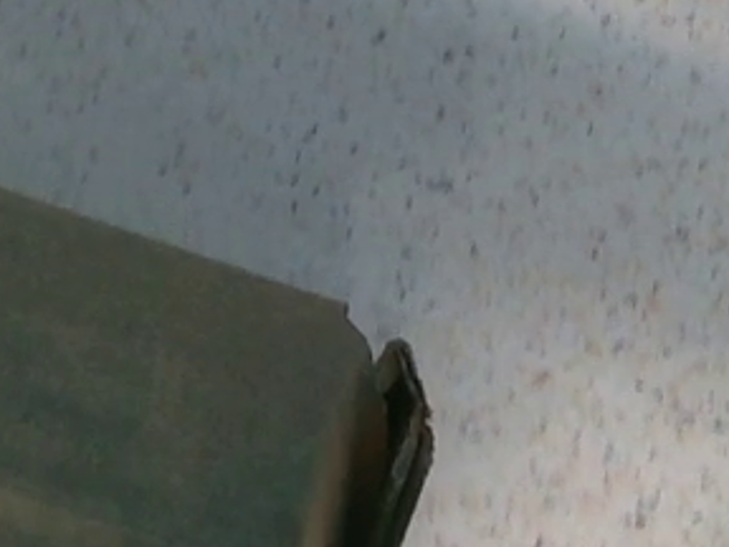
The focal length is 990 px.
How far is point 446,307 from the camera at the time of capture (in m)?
0.267

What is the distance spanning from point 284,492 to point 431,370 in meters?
0.193

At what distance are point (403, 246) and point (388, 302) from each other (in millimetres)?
16

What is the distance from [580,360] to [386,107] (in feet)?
0.288

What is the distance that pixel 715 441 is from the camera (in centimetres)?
26.3

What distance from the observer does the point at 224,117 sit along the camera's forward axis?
0.901 feet

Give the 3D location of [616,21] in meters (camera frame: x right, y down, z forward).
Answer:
(0.074, -0.074, 0.287)

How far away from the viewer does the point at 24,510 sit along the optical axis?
2.72 inches

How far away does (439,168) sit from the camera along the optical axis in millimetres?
275

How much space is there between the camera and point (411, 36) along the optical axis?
0.926ft

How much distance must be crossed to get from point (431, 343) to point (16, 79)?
0.136 meters

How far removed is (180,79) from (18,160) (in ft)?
0.162

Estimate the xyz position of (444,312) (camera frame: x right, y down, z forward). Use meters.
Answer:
(0.021, 0.010, 0.267)

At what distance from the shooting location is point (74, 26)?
10.94 inches

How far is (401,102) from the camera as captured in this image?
27.8cm

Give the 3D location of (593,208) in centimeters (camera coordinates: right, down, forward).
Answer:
(6.4, -1.8, 27.5)

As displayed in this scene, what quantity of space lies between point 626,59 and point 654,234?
5.2 centimetres

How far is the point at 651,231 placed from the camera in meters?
0.274
